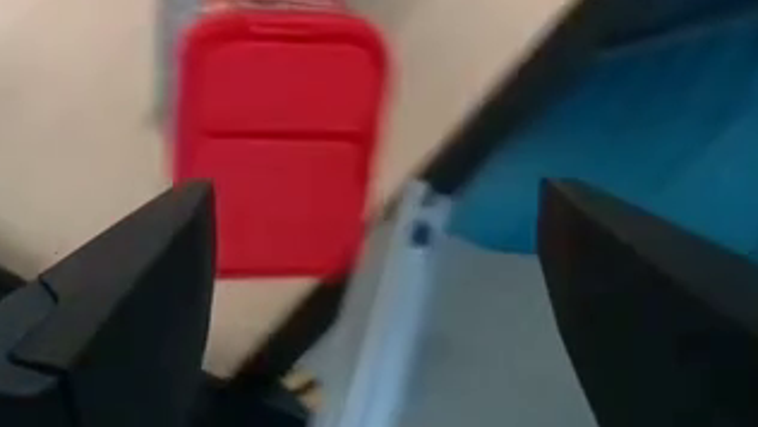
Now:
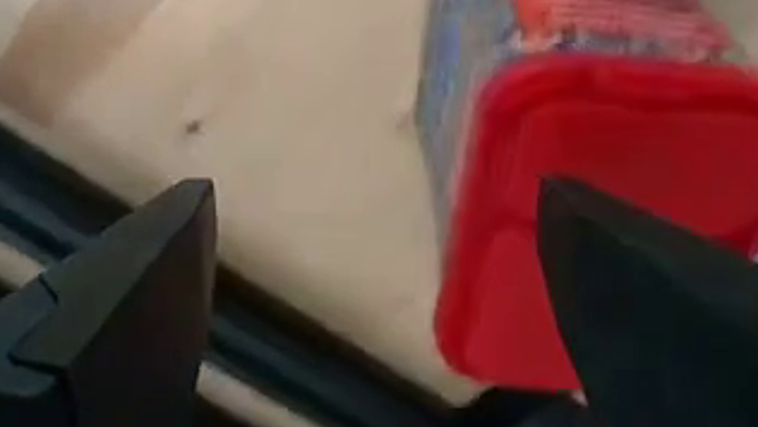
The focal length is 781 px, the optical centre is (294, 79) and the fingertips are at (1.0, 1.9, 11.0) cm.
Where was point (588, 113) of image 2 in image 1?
[251, 49]
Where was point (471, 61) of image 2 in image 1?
[176, 31]
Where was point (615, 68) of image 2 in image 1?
[263, 15]
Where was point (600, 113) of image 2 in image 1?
[259, 48]
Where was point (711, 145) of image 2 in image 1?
[332, 66]
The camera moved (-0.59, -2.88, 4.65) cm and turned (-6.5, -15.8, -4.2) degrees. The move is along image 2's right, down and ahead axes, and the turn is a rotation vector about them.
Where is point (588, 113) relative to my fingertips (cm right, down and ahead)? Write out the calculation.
Match in image 1: (251, 49)
Lens distortion: small
Corrected for the turn = (251, 49) rotated by (6.5, 15.8, 4.2) degrees = (476, -38)
Parallax in y = -38 − 113 = -151 px
Pixels from centre = -38 − 79 = -117 px
Depth = (focal length × move down − pixels from centre × move ahead) / parallax = (781 × (-2.88) − (-117) × 4.65) / (-151) = (-2249.28 − (-544.05)) / (-151) = -1705.23 / (-151) = 11.3 cm
Right of the camera = (x − centre x) × depth / focal length = (588 − 294) × 11.3 / 781 = 4.3 cm
Down from the camera = (y − centre y) × depth / focal length = (113 − 79) × 11.3 / 781 = 0.5 cm
Offset = (right, down, depth) − fingertips = (4.3, 0.5, 11.3) − (1.0, 1.9, 11.0) = (3.3, -1.4, 0.3) cm
Would the fingertips close on that exact spot? maybe
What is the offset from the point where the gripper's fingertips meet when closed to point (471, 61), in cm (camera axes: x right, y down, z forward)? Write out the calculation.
Match in image 1: (176, 31)
Lens distortion: small
Corrected for the turn = (176, 31) rotated by (6.5, 15.8, 4.2) degrees = (400, -60)
Parallax in y = -60 − 61 = -121 px
Pixels from centre = -60 − 79 = -139 px
Depth = (focal length × move down − pixels from centre × move ahead) / parallax = (781 × (-2.88) − (-139) × 4.65) / (-121) = (-2249.28 − (-646.35)) / (-121) = -1602.93 / (-121) = 13.2 cm
Right of the camera = (x − centre x) × depth / focal length = (471 − 294) × 13.2 / 781 = 3.0 cm
Down from the camera = (y − centre y) × depth / focal length = (61 − 79) × 13.2 / 781 = -0.3 cm
Offset = (right, down, depth) − fingertips = (3.0, -0.3, 13.2) − (1.0, 1.9, 11.0) = (2.0, -2.2, 2.2) cm
Would the fingertips close on that exact spot? no
